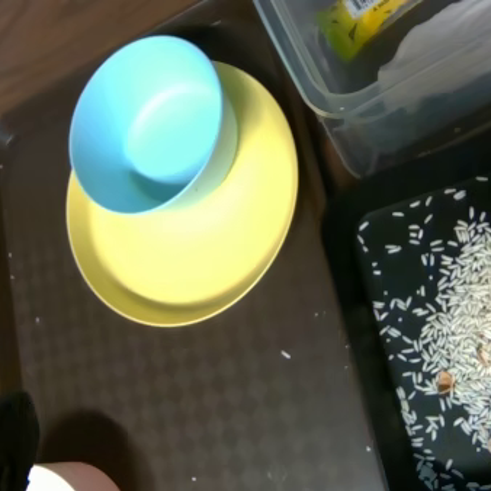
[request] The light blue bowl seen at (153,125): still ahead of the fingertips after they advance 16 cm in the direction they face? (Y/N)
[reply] Y
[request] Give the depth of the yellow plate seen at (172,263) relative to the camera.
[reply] roughly 33.3 cm
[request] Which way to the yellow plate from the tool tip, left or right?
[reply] left
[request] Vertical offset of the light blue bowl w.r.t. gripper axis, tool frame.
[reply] 1.6 cm up
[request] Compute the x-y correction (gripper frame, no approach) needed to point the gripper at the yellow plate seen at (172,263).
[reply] 6.6 cm left and 7.0 cm down
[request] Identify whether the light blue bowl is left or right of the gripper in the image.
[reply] left
